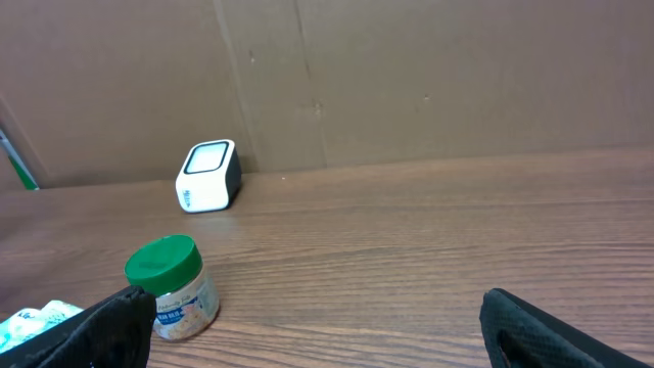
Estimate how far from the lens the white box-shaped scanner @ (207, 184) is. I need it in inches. 22 in
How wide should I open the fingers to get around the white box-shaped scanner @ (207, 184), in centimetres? 11 cm
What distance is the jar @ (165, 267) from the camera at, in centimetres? 30 cm
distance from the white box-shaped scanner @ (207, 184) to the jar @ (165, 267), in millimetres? 265 mm
